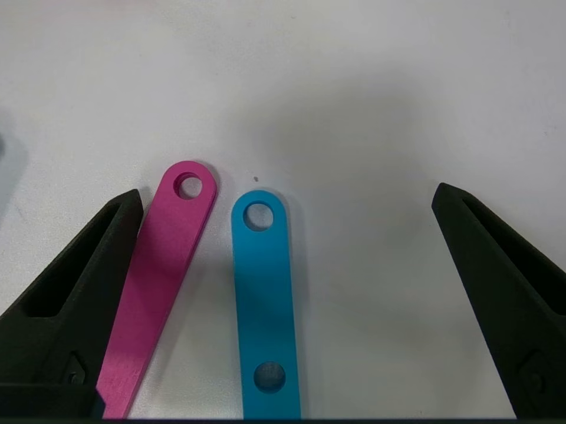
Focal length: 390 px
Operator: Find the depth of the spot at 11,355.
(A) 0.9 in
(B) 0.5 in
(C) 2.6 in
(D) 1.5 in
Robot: C
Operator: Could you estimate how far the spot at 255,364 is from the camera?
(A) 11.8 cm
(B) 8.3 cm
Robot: A
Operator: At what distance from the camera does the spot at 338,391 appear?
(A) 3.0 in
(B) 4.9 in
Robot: B
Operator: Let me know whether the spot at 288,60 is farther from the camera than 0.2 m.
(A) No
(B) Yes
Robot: A
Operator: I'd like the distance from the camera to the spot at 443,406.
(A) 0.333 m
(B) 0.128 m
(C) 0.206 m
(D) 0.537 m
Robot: B
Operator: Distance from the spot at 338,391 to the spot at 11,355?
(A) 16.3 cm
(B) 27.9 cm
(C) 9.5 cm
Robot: C
